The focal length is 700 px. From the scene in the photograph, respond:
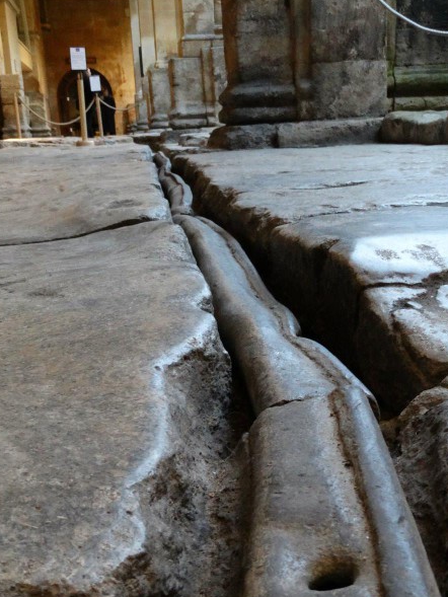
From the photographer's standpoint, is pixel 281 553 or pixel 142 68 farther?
pixel 142 68

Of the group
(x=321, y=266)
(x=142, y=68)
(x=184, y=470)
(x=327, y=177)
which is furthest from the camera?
(x=142, y=68)

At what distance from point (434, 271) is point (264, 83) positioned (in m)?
4.57

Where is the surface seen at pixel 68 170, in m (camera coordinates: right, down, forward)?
(-0.97, -0.80, 4.46)

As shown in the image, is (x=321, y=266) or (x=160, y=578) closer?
(x=160, y=578)

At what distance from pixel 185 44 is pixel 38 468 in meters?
10.2

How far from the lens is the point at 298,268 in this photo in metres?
1.64

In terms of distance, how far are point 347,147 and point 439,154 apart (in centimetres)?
127

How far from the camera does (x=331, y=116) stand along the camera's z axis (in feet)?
18.1

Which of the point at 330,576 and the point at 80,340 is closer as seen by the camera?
the point at 330,576

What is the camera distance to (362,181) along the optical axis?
265 centimetres

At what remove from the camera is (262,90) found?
5537 mm

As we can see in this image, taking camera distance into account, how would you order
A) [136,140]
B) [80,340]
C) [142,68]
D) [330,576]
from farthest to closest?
[142,68] > [136,140] > [80,340] > [330,576]

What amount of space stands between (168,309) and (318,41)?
15.3 ft

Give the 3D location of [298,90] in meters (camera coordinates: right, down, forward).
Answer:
(0.58, -1.62, 5.51)

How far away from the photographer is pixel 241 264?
1.83 m

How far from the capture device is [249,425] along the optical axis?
42.1 inches

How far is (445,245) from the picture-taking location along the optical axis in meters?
1.47

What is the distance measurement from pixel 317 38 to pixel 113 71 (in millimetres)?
23368

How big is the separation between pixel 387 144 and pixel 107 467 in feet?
15.1

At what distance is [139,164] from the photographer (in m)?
4.37

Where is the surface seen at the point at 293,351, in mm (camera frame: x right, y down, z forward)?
(113, 86, 1138)

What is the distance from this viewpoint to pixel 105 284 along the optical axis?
142 centimetres
